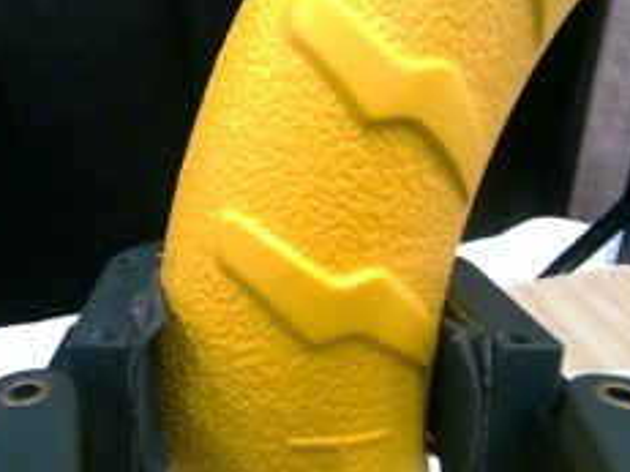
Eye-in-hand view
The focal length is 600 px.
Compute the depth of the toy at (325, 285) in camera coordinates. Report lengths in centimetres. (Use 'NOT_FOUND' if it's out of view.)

approximately 7.4 centimetres

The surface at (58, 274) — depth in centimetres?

approximately 129.9 centimetres

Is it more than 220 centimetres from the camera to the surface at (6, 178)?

no

